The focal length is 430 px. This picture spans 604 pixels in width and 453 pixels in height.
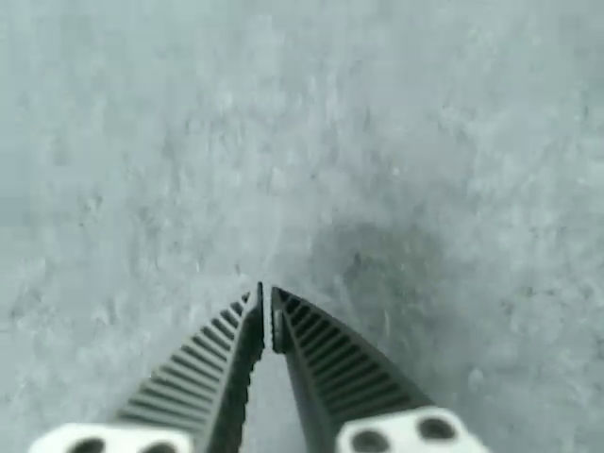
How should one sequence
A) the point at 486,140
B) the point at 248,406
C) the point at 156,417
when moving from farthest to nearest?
the point at 486,140 > the point at 248,406 > the point at 156,417

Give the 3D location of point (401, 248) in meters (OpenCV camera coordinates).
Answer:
(0.059, 0.012, 0.246)

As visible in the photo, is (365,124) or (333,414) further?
(365,124)

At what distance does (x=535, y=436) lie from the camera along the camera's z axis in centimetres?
22.0

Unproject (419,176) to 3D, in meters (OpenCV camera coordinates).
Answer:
(0.073, -0.031, 0.260)

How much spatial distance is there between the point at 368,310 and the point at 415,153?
10.3 cm

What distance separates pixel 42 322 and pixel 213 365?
17.3cm

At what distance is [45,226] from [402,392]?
225 millimetres

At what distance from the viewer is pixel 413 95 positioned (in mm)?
276

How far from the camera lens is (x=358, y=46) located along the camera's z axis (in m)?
0.28

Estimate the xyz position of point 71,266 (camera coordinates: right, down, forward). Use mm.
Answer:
(-124, 21, 232)

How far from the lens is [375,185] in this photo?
0.26m

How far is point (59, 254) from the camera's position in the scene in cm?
23.4

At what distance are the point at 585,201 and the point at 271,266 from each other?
19.4 centimetres

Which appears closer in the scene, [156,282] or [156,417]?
[156,417]

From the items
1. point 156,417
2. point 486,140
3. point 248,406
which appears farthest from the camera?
point 486,140

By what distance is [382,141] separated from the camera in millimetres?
266

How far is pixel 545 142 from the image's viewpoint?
0.883ft

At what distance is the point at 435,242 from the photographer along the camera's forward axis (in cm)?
24.9

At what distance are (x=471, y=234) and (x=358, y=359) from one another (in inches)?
7.00

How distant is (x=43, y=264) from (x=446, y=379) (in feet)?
0.74

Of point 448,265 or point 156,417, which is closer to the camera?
point 156,417

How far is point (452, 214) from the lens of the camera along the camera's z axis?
254mm
